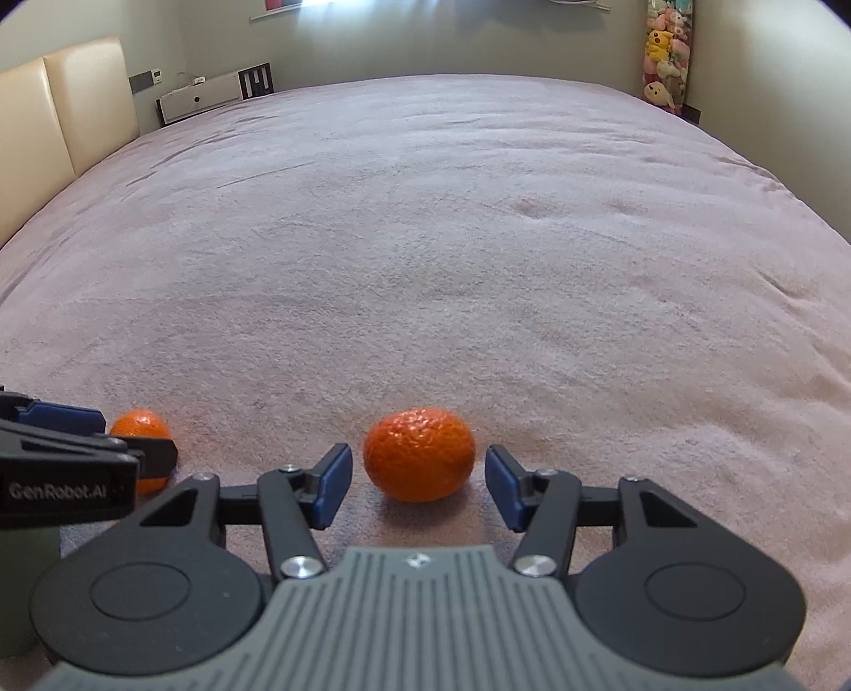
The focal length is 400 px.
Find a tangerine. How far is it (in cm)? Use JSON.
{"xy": [418, 454], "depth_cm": 15.4}
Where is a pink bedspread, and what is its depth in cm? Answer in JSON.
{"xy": [553, 262], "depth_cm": 28.7}
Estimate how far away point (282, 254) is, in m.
0.33
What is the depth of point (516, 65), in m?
1.64
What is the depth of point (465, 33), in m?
1.53
